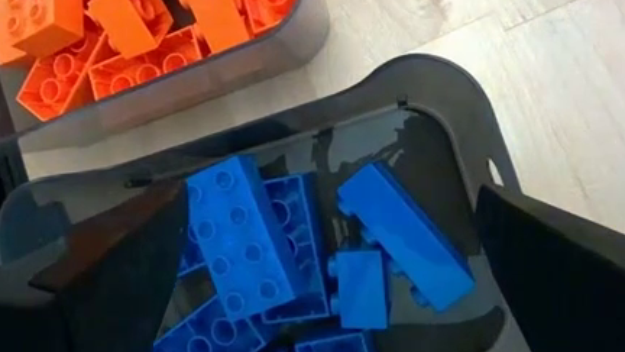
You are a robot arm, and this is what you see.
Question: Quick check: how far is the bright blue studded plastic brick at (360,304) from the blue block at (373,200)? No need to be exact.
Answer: 4 cm

